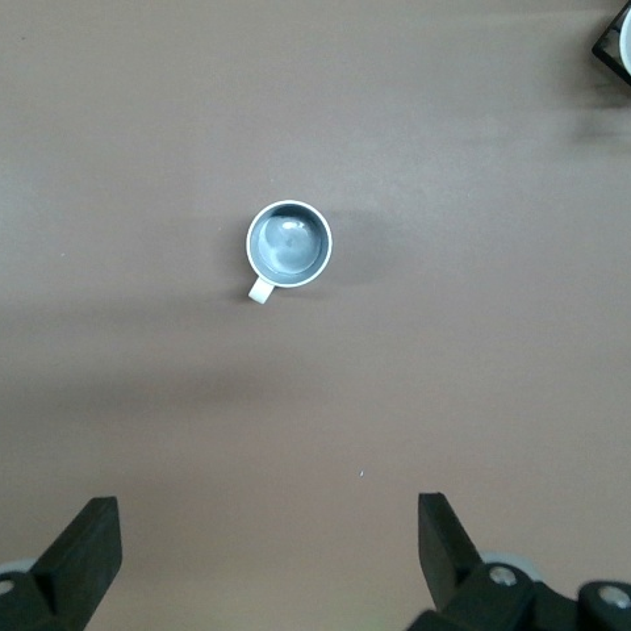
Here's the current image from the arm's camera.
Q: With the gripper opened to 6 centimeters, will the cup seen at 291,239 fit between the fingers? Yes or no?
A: No
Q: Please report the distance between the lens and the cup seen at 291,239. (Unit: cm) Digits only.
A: 57.6
